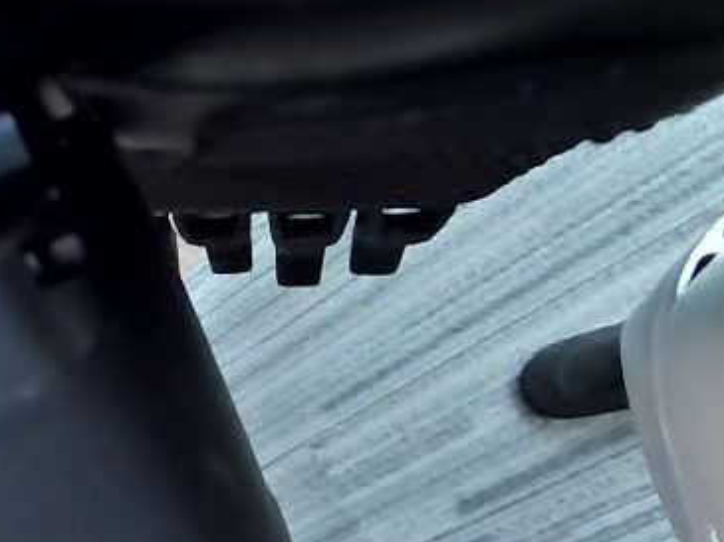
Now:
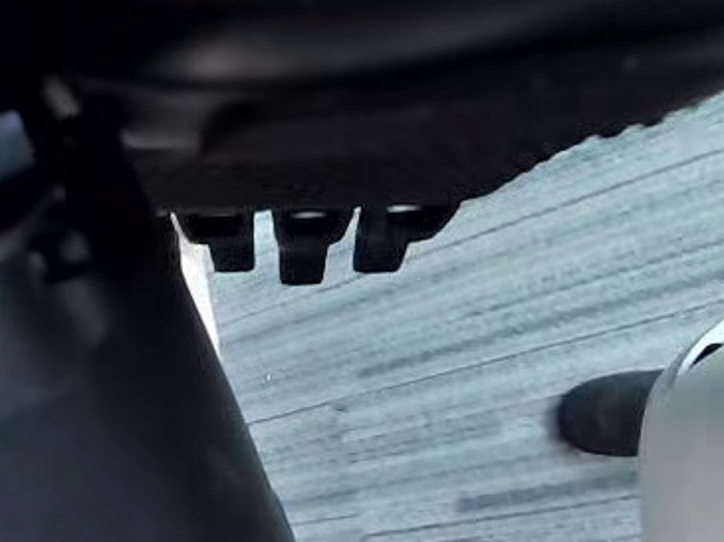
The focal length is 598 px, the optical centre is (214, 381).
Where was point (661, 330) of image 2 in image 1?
[587, 293]
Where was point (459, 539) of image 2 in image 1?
[470, 540]
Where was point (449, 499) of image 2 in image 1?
[448, 504]
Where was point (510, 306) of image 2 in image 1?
[444, 308]
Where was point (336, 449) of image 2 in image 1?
[324, 486]
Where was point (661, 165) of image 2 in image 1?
hidden
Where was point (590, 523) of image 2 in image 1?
[586, 489]
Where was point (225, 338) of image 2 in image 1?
hidden
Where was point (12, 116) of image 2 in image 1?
on the gripper
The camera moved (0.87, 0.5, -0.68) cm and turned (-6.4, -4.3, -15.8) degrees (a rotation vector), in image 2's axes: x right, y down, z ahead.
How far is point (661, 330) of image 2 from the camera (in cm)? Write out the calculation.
In image 1: (587, 293)
Lens distortion: small
Corrected for the turn = (587, 293) rotated by (6.4, 4.3, 15.8) degrees = (678, 337)
Disparity in x = 678 - 661 = 17 px
Pixels from centre = 678 - 214 = 464 px
Depth = (focal length × move right - pixels from centre × move ahead) / disparity = (598 × 0.87 - 464 × (-0.68)) / 17 = (520.26 - (-315.52)) / 17 = 835.78 / 17 = 49.2 cm
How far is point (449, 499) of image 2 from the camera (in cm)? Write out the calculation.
In image 1: (448, 504)
Lens distortion: small
Corrected for the turn = (448, 504) rotated by (6.4, 4.3, 15.8) degrees = (461, 504)
Disparity in x = 461 - 449 = 12 px
Pixels from centre = 461 - 214 = 247 px
Depth = (focal length × move right - pixels from centre × move ahead) / disparity = (598 × 0.87 - 247 × (-0.68)) / 12 = (520.26 - (-167.96)) / 12 = 688.22 / 12 = 57.4 cm
